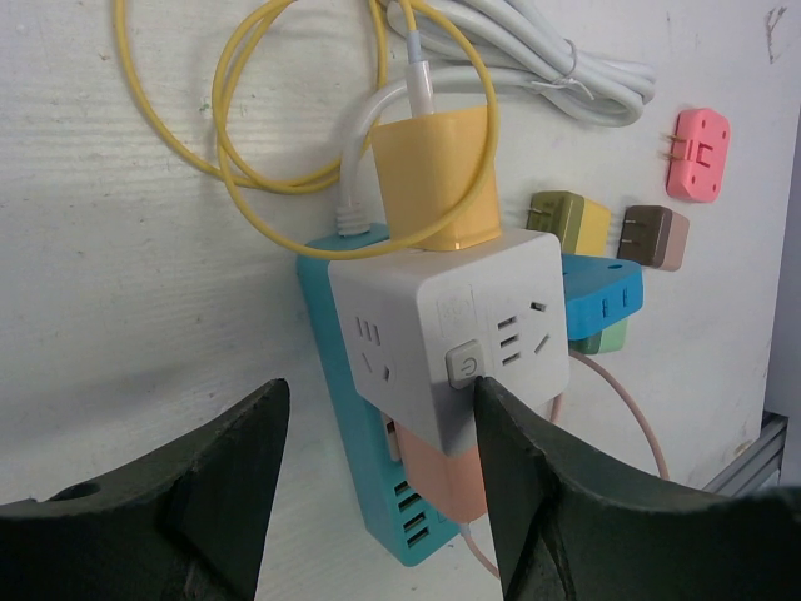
Input: After turning the picture upside down, would the teal power strip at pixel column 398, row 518 end up nearer the top edge than the pink plug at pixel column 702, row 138?
Output: yes
Input: Would the teal power strip have a smaller row number than the pink plug in an image array where row 0 is the top?
Output: no
Input: Does dragging the pink plug rightward take it away from the middle of the image?
Output: yes
Input: From the camera's point of view, which way should the gripper move to get away from the pink plug, left or right?
Output: left
Input: If a photographer sorted just the teal power strip and the pink plug into near and far layers, would the pink plug go in the foreground or the background?
Output: the background
Input: In a camera frame with z pointing forward, is the z-offset from the pink plug to the teal power strip positive or negative?
Output: negative
